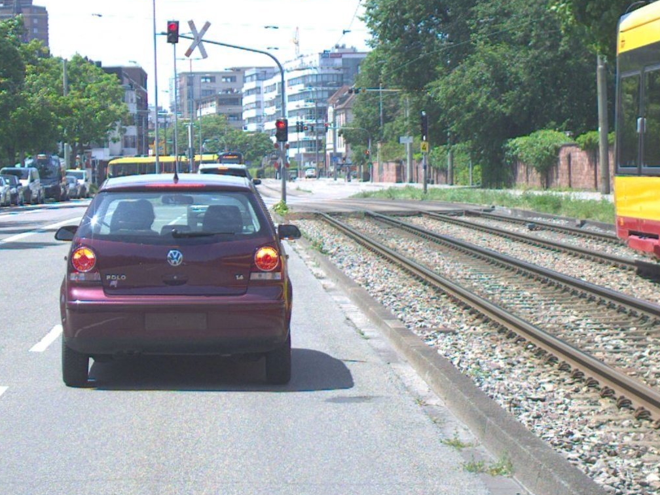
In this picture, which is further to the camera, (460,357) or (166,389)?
(460,357)

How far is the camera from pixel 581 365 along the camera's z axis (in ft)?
55.3

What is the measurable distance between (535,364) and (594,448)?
5354 mm

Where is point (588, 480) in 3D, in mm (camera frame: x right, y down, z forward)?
(1173, 1055, 10307)

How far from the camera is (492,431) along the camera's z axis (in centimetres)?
1298

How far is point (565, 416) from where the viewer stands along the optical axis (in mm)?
13565

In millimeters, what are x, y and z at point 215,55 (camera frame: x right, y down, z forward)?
(-3781, -6311, 74309)

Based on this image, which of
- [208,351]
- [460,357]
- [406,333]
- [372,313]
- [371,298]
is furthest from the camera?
[371,298]

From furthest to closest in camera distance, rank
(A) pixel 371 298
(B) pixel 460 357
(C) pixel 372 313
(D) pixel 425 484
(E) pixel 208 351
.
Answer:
1. (A) pixel 371 298
2. (C) pixel 372 313
3. (B) pixel 460 357
4. (E) pixel 208 351
5. (D) pixel 425 484

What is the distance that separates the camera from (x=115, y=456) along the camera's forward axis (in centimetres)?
1202

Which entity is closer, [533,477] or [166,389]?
[533,477]

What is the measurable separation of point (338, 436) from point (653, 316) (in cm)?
1000

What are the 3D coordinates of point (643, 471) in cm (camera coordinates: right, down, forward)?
(155, 110, 1121)

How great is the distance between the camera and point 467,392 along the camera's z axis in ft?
47.6

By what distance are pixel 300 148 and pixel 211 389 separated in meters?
59.2

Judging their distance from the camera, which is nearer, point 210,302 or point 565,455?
point 565,455

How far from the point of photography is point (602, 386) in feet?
51.4

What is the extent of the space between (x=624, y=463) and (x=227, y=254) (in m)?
4.17

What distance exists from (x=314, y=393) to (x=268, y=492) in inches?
179

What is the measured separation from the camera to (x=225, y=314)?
14730 millimetres

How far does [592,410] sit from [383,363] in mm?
3611

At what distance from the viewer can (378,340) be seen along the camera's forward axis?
19.9 metres

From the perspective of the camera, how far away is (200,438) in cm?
1278
